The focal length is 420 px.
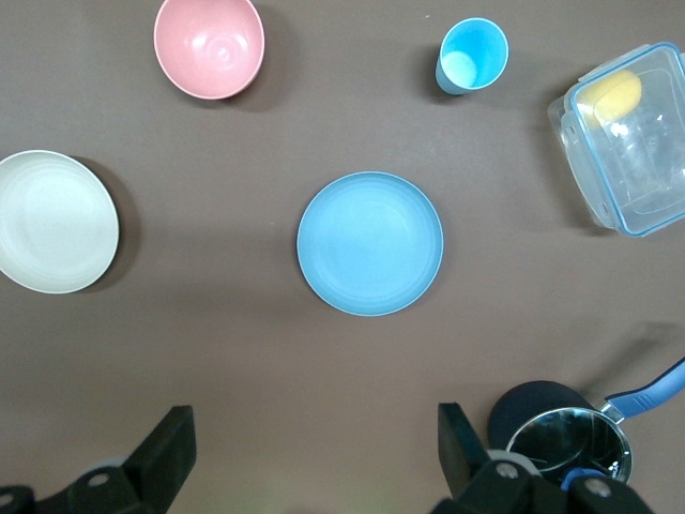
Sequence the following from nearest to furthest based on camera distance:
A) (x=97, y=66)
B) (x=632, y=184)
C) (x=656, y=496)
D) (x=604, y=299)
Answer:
1. (x=632, y=184)
2. (x=97, y=66)
3. (x=604, y=299)
4. (x=656, y=496)

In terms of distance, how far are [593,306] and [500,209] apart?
0.200 meters

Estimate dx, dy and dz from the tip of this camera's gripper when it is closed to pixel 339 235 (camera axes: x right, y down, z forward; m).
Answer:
(0.003, -0.093, 0.421)

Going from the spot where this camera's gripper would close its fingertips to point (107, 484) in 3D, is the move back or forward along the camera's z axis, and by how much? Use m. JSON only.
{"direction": "back", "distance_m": 0.063}

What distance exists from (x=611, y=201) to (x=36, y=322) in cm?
80.6

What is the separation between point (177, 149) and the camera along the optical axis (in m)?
0.571

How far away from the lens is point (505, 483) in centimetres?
9.9

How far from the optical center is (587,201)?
1.823ft

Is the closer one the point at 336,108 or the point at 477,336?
the point at 336,108

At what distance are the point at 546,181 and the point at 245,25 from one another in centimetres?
45.4

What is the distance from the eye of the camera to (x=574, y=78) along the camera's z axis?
0.548m

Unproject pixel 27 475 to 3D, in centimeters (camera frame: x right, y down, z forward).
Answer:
(-49.8, 34.0, 64.4)

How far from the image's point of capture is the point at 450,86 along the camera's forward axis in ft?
1.710

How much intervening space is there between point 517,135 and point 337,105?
24.9 centimetres

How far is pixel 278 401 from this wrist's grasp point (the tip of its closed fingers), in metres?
0.493

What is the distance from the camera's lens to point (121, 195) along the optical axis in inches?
22.89

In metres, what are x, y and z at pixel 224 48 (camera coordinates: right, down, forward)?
(-0.160, -0.277, 0.543)

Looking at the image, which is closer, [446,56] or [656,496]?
[446,56]

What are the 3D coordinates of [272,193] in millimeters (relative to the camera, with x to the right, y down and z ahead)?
(-102, -92, 581)

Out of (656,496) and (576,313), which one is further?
(656,496)

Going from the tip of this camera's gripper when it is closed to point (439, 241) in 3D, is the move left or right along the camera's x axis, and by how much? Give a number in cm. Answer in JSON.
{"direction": "right", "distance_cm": 14.1}

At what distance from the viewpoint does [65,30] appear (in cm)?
55.0

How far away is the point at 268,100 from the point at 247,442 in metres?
0.505

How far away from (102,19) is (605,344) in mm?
837

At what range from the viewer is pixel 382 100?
55.9 cm

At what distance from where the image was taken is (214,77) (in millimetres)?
545

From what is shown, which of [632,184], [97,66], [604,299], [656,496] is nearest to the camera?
[632,184]
